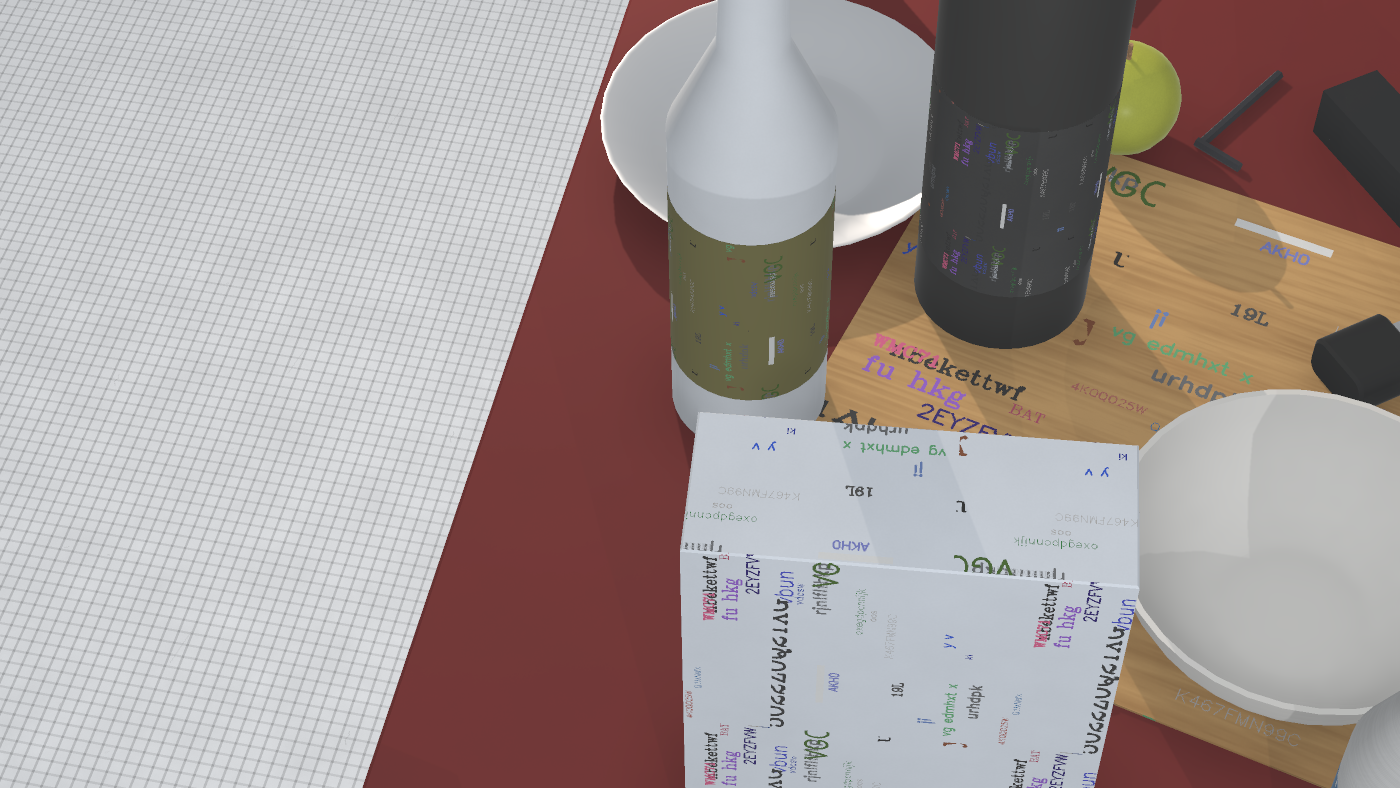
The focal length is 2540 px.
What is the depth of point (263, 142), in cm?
257.1
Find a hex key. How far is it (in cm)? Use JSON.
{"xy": [1229, 119], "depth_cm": 136.7}
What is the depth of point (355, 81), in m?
2.624
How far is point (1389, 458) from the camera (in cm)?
118.0
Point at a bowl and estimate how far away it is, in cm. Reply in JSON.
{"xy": [1276, 552], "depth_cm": 119.0}
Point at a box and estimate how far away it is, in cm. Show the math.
Location: (902, 605)
Edges: (681, 600), (1136, 600)
Size in the image = 1136 − 681 = 455 px
Physical size ≈ 16.8 cm
Depth = focal length × physical size ÷ size in the image = 2540 × 16.8 ÷ 455 = 93.8 cm
